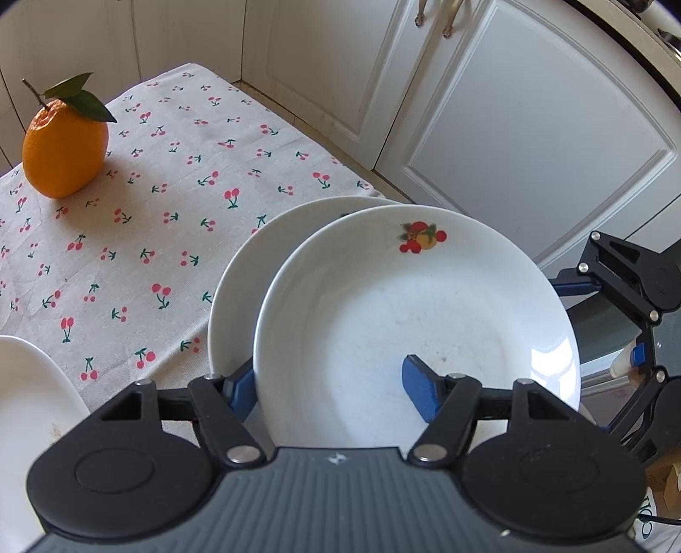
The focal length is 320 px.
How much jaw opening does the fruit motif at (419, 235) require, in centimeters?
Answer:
1.6cm
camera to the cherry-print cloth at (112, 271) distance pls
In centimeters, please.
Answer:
17.6cm
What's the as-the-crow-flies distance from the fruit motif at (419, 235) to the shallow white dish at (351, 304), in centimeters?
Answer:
5.8cm
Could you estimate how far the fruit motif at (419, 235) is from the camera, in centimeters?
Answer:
18.0cm
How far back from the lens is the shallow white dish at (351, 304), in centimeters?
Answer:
16.9cm
